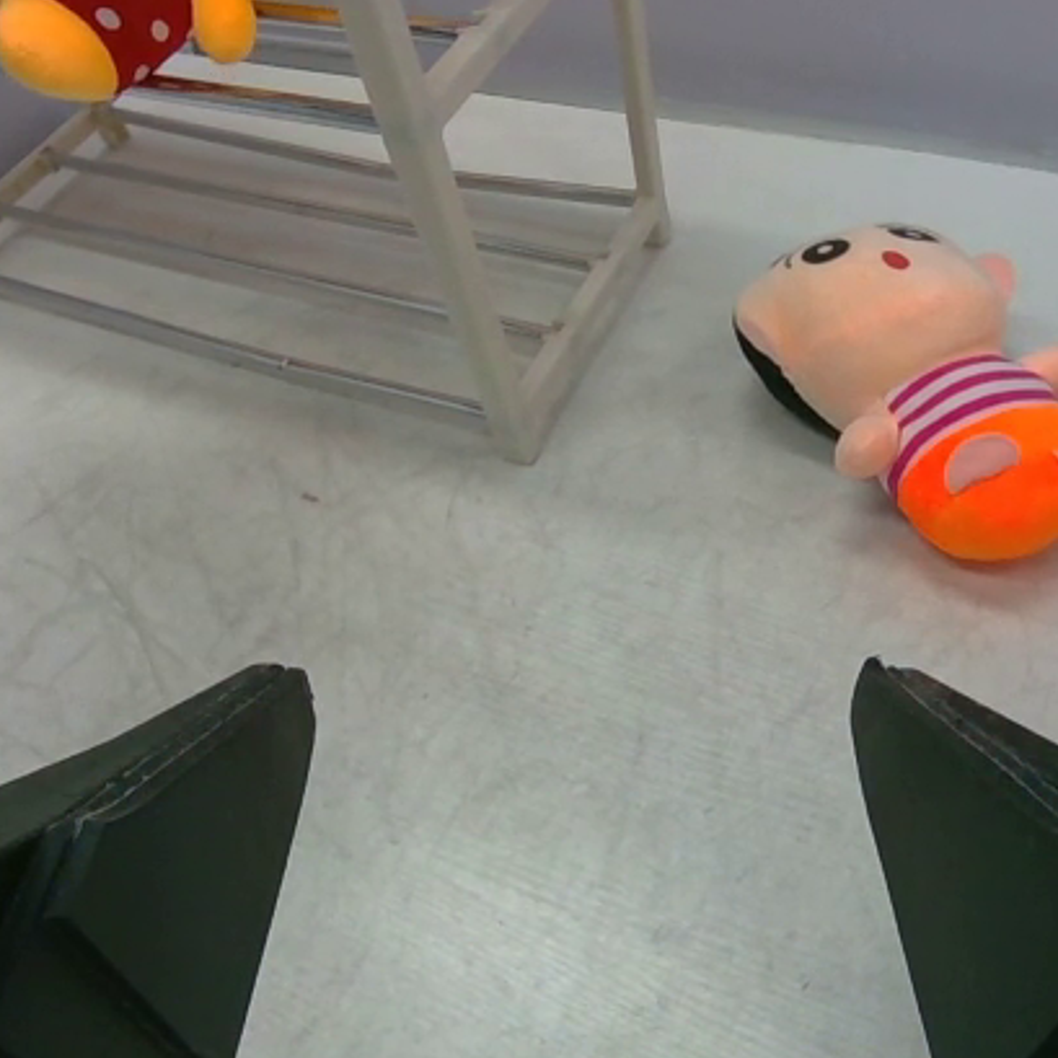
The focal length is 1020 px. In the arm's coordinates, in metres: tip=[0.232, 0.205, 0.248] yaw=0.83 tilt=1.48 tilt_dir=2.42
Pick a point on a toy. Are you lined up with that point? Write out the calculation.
Toy: at (873, 329)
Where the gripper would land if lowered straight down: (700, 1012)
Gap right in the picture ~ 0.094 m
Gap up in the picture ~ 0.246 m
Picture right, in the arm's axes = (cos(yaw), sin(yaw)) = (cos(0.83), sin(0.83)) = (0.675, 0.738)
Picture up, in the arm's axes = (-sin(yaw), cos(yaw)) = (-0.738, 0.675)
Move = gap right * picture right + gap up * picture up = 0.094 * (0.675, 0.738) + 0.246 * (-0.738, 0.675) = (-0.118, 0.235) m
Target = tip + move = (0.232, 0.205) + (-0.118, 0.235) = (0.114, 0.440) m
Distance to move = sqrt((-0.118)**2 + 0.235**2) = 0.263 m
Lined up (within 0.02 m)? 0.263 >= 0.02, so no
